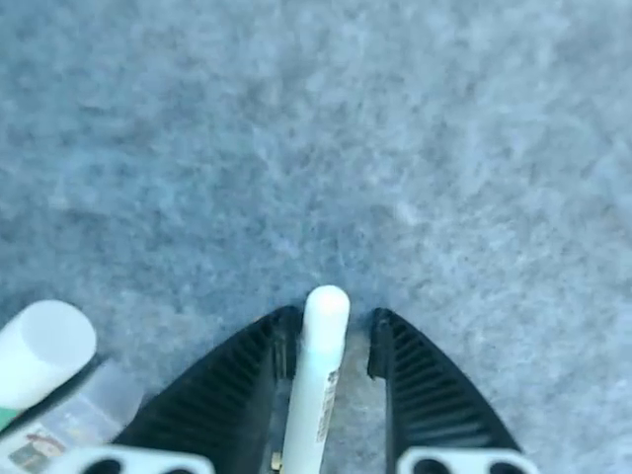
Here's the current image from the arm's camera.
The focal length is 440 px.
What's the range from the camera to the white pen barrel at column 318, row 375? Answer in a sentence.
Its depth is about 11.5 centimetres.
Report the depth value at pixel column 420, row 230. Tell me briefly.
10.9 centimetres, roughly.
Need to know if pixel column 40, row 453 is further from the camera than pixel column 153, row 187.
yep
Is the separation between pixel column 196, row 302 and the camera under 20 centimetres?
yep
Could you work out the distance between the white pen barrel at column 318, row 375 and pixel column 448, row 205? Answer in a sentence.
I get 5.4 centimetres.
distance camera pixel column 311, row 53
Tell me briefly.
Estimated at 9.2 centimetres.
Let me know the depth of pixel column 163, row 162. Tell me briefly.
Around 10.3 centimetres.
